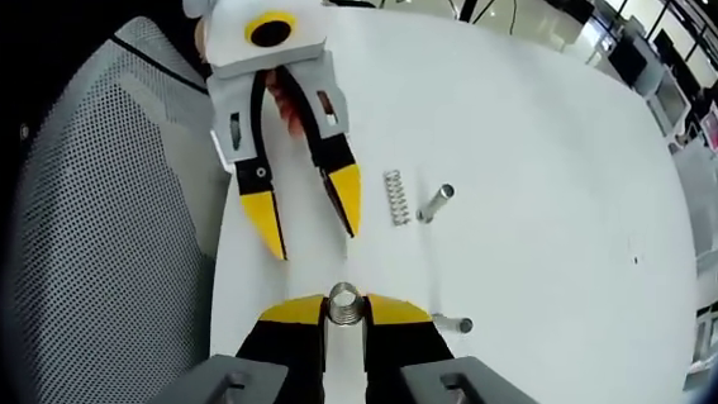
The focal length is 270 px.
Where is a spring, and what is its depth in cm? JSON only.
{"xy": [396, 198], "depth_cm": 24.8}
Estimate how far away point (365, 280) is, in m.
0.218
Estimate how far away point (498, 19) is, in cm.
189.8
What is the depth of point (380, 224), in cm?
24.1
